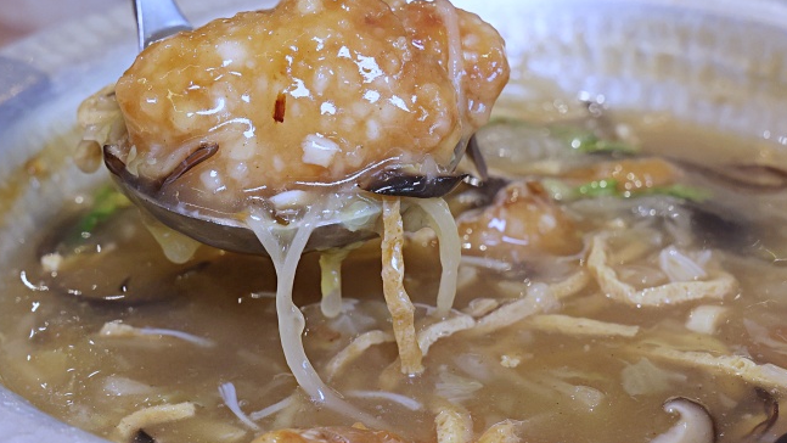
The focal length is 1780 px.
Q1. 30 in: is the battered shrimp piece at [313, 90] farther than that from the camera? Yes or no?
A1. no

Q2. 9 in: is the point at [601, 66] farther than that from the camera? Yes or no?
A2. yes

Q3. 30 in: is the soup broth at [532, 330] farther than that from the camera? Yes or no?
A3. no

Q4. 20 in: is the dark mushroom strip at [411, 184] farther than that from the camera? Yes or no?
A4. no

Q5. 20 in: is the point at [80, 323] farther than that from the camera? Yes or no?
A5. no

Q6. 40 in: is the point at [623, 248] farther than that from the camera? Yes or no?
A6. no

